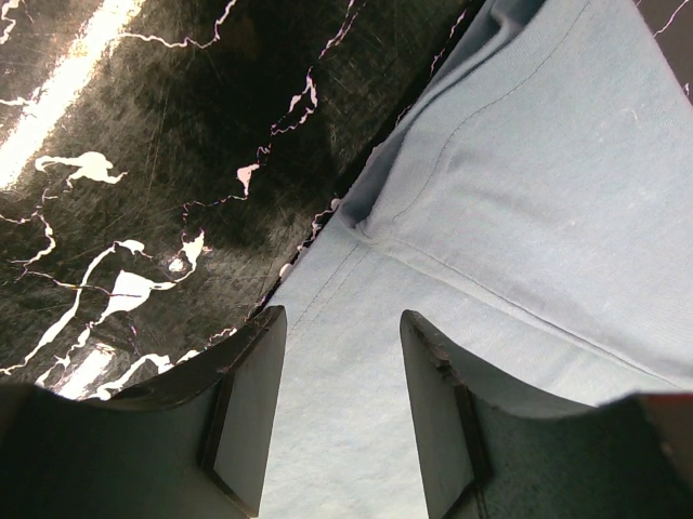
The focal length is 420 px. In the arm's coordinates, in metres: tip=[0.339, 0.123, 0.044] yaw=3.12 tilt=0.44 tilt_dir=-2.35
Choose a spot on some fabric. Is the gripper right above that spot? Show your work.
Fabric: at (521, 213)
Going straight down, the gripper lands at: (320, 272)
Offset right in the image ~ 0.092 m
Offset up in the image ~ 0.017 m
Image right, in the arm's axes = (cos(yaw), sin(yaw)) = (cos(3.12), sin(3.12)) = (-1.000, 0.022)
Image up, in the arm's axes = (-sin(yaw), cos(yaw)) = (-0.022, -1.000)
Move = offset right * image right + offset up * image up = 0.092 * (-1.000, 0.022) + 0.017 * (-0.022, -1.000) = (-0.092, -0.015) m
New position = tip + move = (0.339, 0.123) + (-0.092, -0.015) = (0.247, 0.108) m
Distance to move = sqrt((-0.092)**2 + (-0.015)**2) = 0.093 m
Lined up (within 0.02 m)? 0.093 >= 0.02, so no
